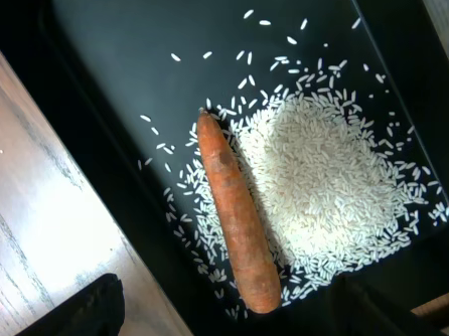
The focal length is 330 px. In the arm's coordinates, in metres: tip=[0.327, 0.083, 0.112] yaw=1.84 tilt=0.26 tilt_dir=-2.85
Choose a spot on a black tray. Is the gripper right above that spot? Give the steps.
Black tray: at (91, 88)
Going straight down, the gripper lands at: (223, 197)
Error right in the picture ≈ -0.084 m
Error up in the picture ≈ 0.064 m
Picture right, in the arm's axes = (cos(yaw), sin(yaw)) = (cos(1.84), sin(1.84)) = (-0.266, 0.964)
Picture up, in the arm's axes = (-sin(yaw), cos(yaw)) = (-0.964, -0.266)
Move = error right × picture right + error up × picture up = -0.084 × (-0.266, 0.964) + 0.064 × (-0.964, -0.266) = (-0.039, -0.098) m
Goal = tip + move = (0.327, 0.083) + (-0.039, -0.098) = (0.288, -0.015) m
Distance to move = √((-0.039)² + (-0.098)²) = 0.105 m
Lined up (within 0.02 m)? 0.105 ≥ 0.02, so no
